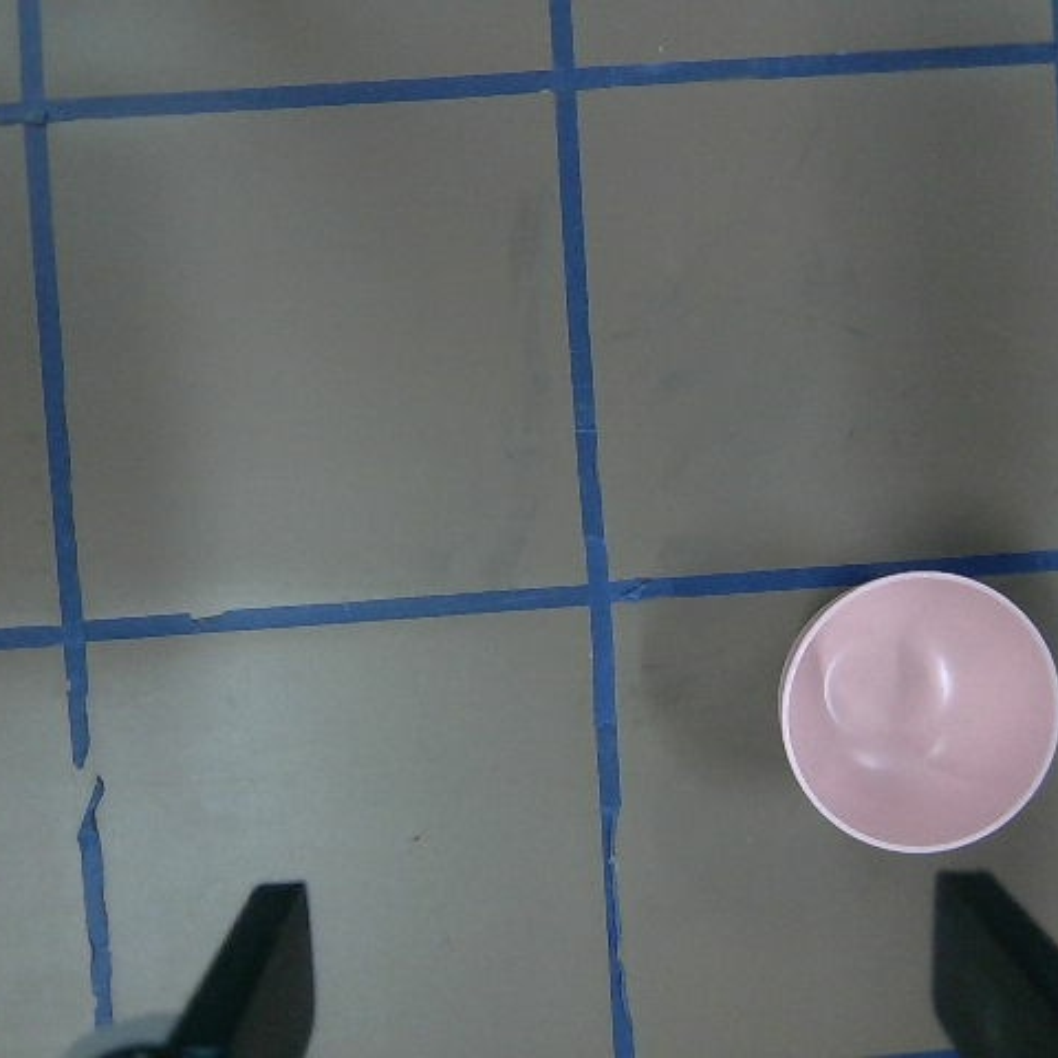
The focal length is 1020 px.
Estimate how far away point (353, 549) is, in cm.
47.0
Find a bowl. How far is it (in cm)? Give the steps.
Pixel: (920, 684)
Endpoints: (920, 574), (920, 851)
Size in the image = 851 − 574 = 277 px
Real size ≈ 12.0 cm
Distance from the camera = focal length × real size / size in the image = 1020 × 12.0 / 277 = 44.2 cm
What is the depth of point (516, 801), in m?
0.477
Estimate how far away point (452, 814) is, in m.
0.477
